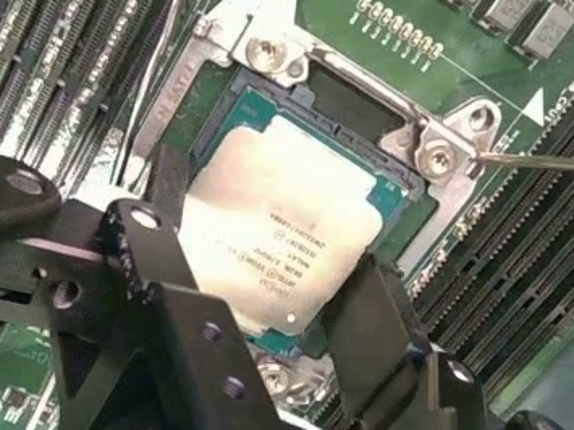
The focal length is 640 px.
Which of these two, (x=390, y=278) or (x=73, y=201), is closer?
(x=73, y=201)

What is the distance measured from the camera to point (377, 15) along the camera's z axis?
14.5 cm

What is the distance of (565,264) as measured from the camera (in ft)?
0.56

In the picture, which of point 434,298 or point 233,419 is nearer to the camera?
point 233,419

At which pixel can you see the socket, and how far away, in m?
(354, 92), 0.148 m

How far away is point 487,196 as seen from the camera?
16.4 centimetres

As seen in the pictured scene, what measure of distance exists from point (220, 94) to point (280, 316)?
5.6cm

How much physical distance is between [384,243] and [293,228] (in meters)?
0.03

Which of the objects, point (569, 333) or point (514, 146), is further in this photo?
point (569, 333)

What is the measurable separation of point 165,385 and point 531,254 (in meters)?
0.12

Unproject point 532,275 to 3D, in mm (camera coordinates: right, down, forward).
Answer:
(64, 16, 172)

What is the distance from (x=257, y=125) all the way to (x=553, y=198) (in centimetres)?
7.7

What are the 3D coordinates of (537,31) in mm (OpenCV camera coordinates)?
(53, -39, 144)

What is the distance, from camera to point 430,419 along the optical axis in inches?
4.07

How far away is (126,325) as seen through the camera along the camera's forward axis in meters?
0.09

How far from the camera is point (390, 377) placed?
0.410ft

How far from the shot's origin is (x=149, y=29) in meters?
0.14

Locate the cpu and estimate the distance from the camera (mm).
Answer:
(290, 222), 151 mm

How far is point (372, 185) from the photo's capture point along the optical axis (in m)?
0.15
